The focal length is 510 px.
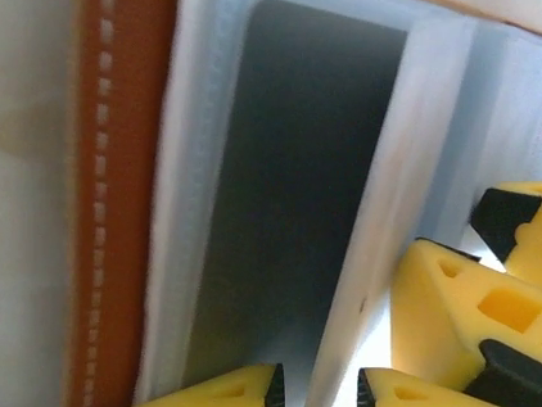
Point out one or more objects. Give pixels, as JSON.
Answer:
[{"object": "clear leaf", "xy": [365, 280]}]

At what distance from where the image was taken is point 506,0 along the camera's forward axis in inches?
4.63

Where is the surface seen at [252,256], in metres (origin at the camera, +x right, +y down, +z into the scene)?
(-0.003, 0.009, 0.085)

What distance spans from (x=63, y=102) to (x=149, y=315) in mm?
33

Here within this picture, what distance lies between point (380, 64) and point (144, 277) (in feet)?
0.170

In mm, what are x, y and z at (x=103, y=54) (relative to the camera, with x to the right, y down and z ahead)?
(-20, -18, 61)

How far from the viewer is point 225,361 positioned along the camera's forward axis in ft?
0.299

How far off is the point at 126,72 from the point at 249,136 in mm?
19

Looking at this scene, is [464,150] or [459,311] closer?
[459,311]

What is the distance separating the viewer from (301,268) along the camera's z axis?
0.317 ft

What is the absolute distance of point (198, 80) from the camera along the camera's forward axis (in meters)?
0.065

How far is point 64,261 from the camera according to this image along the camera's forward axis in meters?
0.074

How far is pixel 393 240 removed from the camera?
0.109 meters

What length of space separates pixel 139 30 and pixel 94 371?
0.051 meters

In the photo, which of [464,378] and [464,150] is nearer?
[464,378]

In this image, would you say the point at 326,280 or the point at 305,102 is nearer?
the point at 305,102

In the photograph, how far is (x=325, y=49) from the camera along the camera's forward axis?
7.7cm

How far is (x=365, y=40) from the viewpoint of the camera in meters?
0.081
